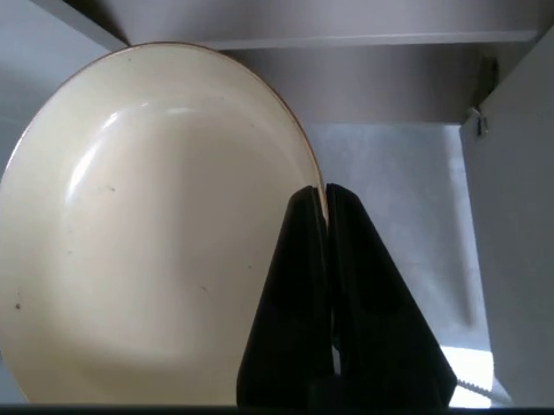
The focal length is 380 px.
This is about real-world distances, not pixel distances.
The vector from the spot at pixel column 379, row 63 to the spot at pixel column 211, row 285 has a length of 59 cm.
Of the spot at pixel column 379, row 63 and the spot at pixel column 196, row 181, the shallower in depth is the spot at pixel column 196, row 181.
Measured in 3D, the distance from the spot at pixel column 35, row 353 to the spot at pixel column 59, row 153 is 9 cm.
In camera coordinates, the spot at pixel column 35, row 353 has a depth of 17 cm.
